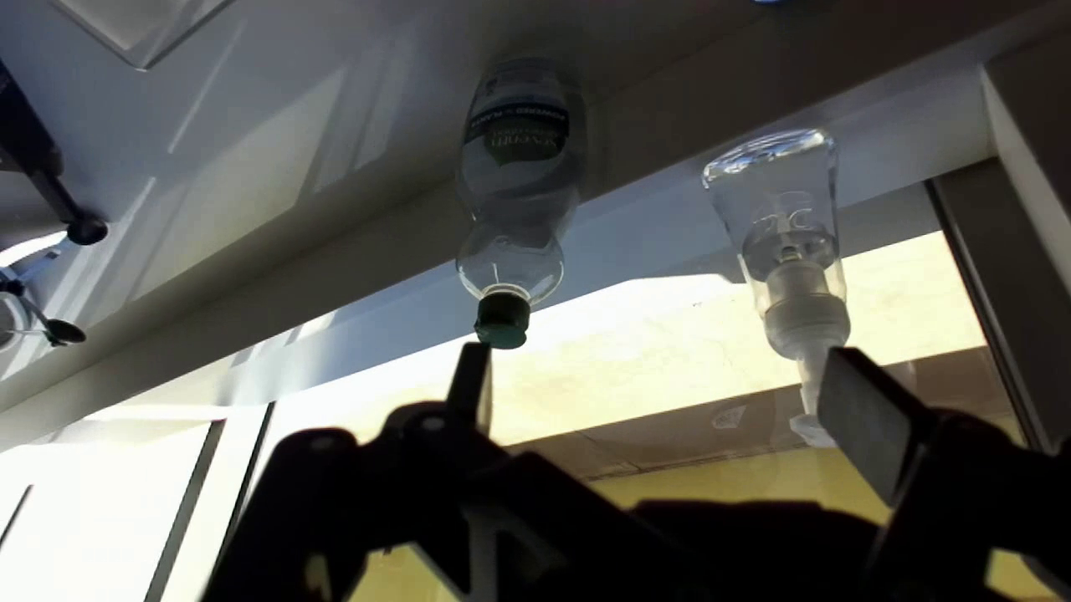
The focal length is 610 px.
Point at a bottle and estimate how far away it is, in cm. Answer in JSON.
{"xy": [525, 130], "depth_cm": 40.5}
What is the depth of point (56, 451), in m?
1.013
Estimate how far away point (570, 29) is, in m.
0.433
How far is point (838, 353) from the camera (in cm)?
15.2
